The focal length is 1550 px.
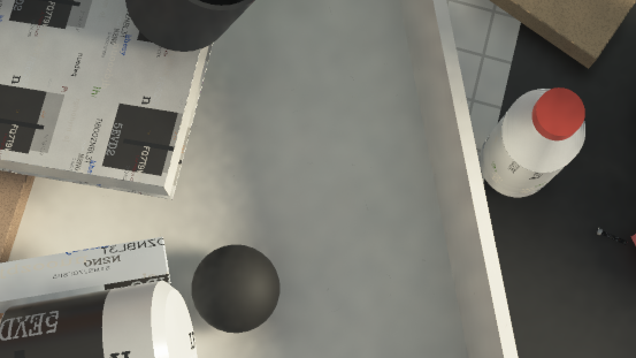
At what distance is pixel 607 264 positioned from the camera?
3.467ft

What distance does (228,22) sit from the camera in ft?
3.06

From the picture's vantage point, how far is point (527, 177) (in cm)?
100.0

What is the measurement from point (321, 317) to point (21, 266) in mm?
202

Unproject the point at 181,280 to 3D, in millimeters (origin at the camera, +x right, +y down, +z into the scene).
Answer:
(-90, 67, 1032)

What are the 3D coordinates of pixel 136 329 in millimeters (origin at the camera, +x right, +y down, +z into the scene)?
(-100, 83, 865)

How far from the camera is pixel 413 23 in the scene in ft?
3.41

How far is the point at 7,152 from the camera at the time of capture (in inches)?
38.31

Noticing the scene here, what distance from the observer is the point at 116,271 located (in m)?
0.94

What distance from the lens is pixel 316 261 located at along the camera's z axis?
1.04m

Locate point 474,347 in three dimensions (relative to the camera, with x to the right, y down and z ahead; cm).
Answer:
(10.1, 10.9, 100.7)

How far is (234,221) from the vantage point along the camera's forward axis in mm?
1042

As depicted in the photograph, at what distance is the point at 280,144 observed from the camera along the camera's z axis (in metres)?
1.05
